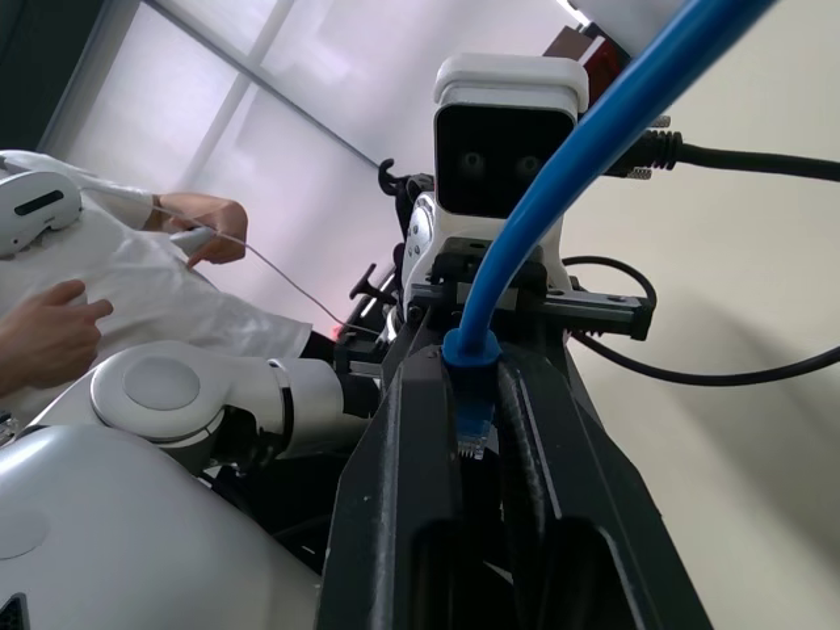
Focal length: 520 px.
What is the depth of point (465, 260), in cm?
16.7
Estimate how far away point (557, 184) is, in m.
0.07
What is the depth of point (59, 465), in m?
0.21
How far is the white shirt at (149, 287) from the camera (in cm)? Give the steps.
True size ≈ 44.8 cm
Opposite edges: (33, 245), (305, 344)
Size in pixels = √((305 - 33)² + (344 - 245)²) = 289 px
Distance from the camera = focal length × true size / size in pixels = 520 × 44.8 / 289 = 80.6 cm
